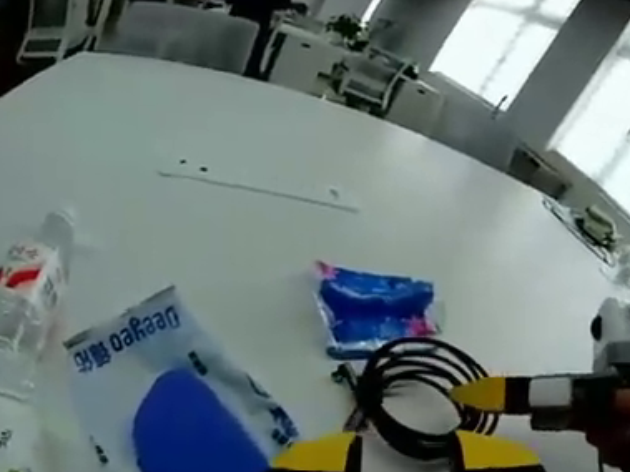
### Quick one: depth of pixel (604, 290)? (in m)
0.711 metres

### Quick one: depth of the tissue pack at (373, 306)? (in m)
0.323 metres

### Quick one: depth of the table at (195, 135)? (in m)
0.526 metres

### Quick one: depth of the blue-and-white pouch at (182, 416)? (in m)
0.193 metres

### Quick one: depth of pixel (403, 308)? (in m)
0.338 metres

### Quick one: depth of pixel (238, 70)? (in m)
0.989 metres

